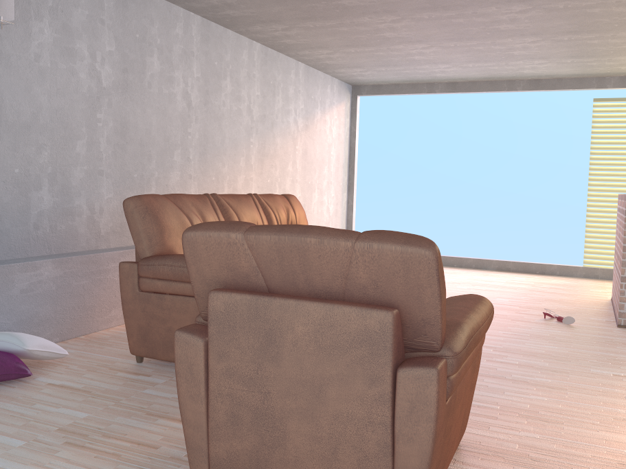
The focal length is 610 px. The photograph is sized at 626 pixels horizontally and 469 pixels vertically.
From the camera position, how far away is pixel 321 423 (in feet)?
6.01

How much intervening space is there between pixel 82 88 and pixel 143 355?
190cm

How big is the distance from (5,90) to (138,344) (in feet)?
5.54

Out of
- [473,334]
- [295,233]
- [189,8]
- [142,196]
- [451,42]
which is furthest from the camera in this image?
[451,42]

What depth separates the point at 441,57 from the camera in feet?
21.4

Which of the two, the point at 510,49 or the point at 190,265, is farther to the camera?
the point at 510,49

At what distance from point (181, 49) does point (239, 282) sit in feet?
11.9

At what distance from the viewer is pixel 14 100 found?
3.67 m

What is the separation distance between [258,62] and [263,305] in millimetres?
4797

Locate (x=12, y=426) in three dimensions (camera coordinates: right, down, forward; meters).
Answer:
(-1.25, 0.80, 2.58)

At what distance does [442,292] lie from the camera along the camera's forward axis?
1.72m

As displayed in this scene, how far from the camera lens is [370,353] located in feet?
5.71

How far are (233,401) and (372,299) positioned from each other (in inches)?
22.3

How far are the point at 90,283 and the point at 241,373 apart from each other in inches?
98.7

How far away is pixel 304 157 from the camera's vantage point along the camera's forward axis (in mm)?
7347

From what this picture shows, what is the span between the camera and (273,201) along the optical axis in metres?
4.72

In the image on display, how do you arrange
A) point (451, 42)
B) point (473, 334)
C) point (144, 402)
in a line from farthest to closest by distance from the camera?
point (451, 42) > point (144, 402) > point (473, 334)

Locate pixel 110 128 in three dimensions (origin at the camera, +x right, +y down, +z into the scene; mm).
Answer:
(-1455, -760, 4399)

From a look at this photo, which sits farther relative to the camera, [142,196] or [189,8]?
[189,8]

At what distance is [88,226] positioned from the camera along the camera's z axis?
14.0ft

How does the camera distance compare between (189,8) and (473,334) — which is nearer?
(473,334)

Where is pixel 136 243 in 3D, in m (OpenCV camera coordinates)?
(-0.97, 0.05, 3.38)

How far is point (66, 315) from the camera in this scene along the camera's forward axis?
3.93 metres
